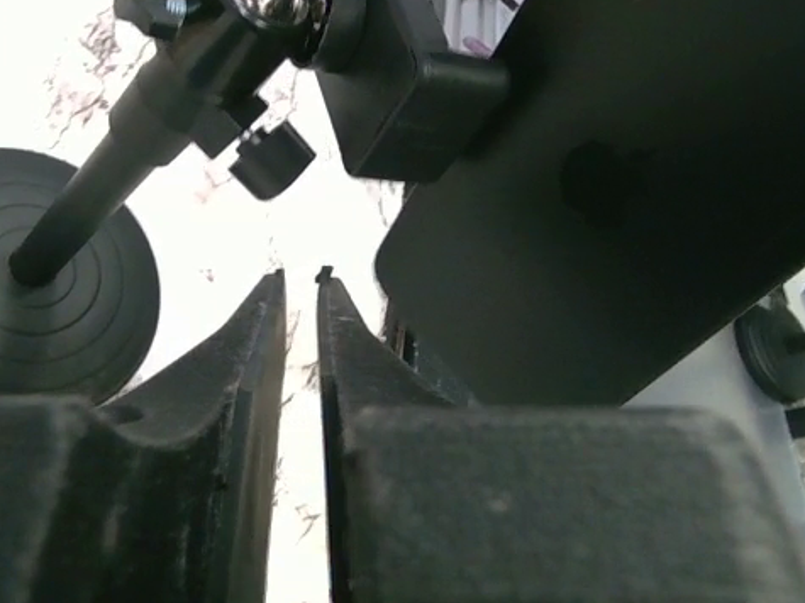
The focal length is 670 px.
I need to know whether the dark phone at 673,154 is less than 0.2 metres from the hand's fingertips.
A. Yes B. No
A
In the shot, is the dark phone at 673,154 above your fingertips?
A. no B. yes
B
